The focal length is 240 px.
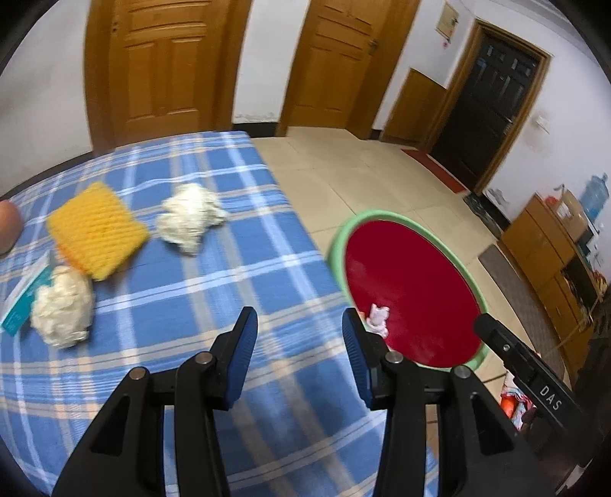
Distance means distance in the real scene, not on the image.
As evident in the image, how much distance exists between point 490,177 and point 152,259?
8.907 feet

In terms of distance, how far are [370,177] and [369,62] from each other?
1205 millimetres

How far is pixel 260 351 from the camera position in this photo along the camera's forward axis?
0.15m

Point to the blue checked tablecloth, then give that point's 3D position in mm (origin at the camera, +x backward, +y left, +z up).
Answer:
[214,291], at (-174, 69, -30)

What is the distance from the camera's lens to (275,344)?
0.16 meters

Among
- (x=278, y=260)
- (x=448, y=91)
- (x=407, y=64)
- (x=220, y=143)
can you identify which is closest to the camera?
(x=278, y=260)

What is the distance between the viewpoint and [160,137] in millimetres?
1332

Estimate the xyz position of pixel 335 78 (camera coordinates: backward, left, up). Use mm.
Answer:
(-1596, -283, 1485)

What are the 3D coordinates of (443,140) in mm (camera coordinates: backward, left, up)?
(-2203, -1672, 1331)

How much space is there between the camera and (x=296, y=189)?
4.058ft

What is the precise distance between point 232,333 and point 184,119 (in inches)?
69.96

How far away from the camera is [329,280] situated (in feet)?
0.68

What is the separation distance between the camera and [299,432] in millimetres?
121

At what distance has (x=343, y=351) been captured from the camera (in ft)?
0.55

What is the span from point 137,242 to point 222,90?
149.1 centimetres

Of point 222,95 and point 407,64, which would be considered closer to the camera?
point 222,95

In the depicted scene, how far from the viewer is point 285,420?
126 mm

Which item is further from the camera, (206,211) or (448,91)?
(448,91)
